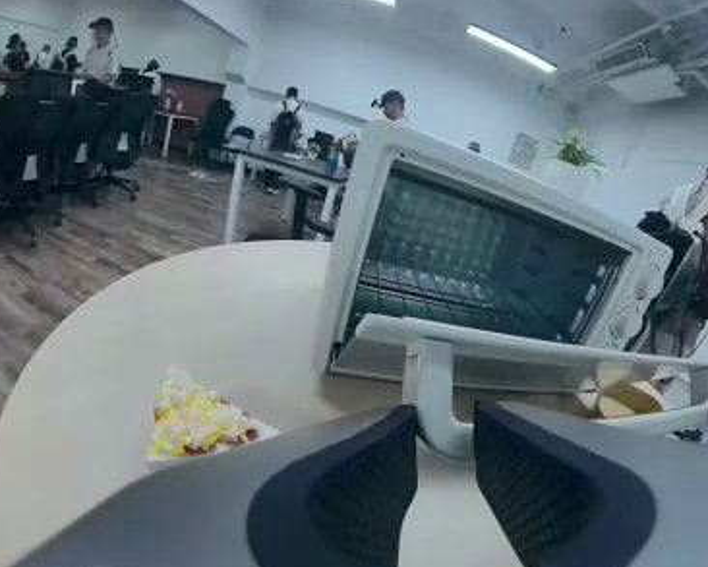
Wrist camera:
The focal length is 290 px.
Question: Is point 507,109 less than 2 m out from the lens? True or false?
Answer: False.

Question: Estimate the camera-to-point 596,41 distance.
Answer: 2.00 m.

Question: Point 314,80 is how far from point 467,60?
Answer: 2.34 m.

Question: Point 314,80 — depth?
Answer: 3.95 m.

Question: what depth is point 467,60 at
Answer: 3.48 m.

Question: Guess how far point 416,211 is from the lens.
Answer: 0.48 m.

